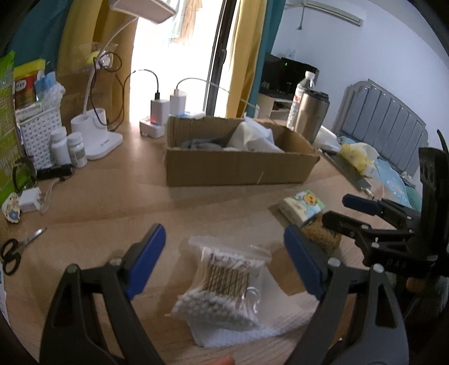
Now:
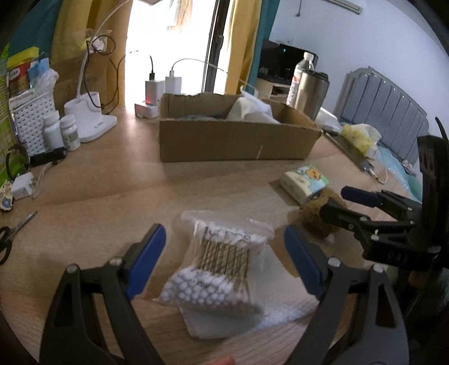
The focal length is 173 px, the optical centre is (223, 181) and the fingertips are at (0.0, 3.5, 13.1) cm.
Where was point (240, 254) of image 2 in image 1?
[241, 277]
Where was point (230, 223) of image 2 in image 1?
[232, 249]
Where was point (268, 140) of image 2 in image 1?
[269, 167]
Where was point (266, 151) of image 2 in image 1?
[266, 176]
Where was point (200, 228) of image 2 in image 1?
[206, 254]
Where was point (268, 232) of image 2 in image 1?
[266, 256]
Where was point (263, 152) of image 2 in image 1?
[264, 177]
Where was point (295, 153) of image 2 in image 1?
[294, 177]
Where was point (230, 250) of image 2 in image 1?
[232, 273]
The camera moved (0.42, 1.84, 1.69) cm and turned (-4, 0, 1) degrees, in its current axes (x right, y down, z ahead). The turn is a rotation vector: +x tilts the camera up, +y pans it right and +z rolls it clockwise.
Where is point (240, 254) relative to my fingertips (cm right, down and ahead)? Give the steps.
In image 1: (241, 277)
Lens distortion: too large to triangulate
Depth by eye ≈ 11.6 cm
Right of the camera ≈ 1.3 cm
Down from the camera ≈ 5.3 cm
Offset = (right, down, depth) − fingertips = (1.3, 5.3, 11.6) − (0.0, 3.5, 13.1) = (1.3, 1.8, -1.5) cm
Between the fingers? maybe
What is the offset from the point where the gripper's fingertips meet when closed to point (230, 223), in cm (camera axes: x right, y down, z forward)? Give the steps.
In image 1: (232, 249)
Lens distortion: too large to triangulate
Depth by eye ≈ 14.7 cm
Right of the camera = (x − centre x) × depth ÷ focal length = (230 − 223) × 14.7 ÷ 173 = 0.6 cm
Down from the camera = (y − centre y) × depth ÷ focal length = (223 − 181) × 14.7 ÷ 173 = 3.6 cm
Offset = (right, down, depth) − fingertips = (0.6, 3.6, 14.7) − (0.0, 3.5, 13.1) = (0.6, 0.1, 1.6) cm
Between the fingers? no
